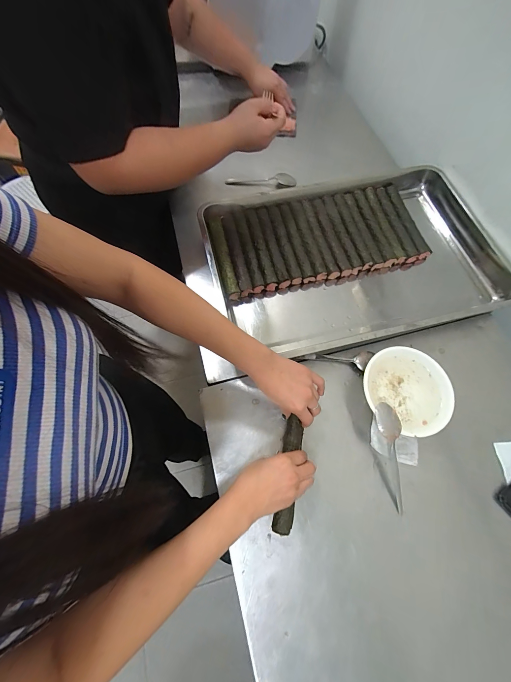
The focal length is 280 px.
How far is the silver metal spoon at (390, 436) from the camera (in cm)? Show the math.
Edges: (378, 404), (402, 512)
Actual span across the line of sight ≈ 17.7 cm
Apparent span = √((402 − 378)² + (512 − 404)²) = 111 px
Depth = focal length × actual span / apparent span = 280 × 17.7 / 111 = 44.6 cm
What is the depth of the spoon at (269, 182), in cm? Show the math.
Edges: (225, 181), (296, 180)
Actual span across the line of sight ≈ 17.7 cm
Apparent span = √((296 − 225)² + (181 − 180)²) = 71 px
Depth = focal length × actual span / apparent span = 280 × 17.7 / 71 = 69.8 cm
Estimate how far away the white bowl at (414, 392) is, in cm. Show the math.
Edges: (364, 392), (454, 392)
Actual span across the line of sight ≈ 15.4 cm
Apparent span = 454 − 364 = 90 px
Depth = focal length × actual span / apparent span = 280 × 15.4 / 90 = 47.9 cm
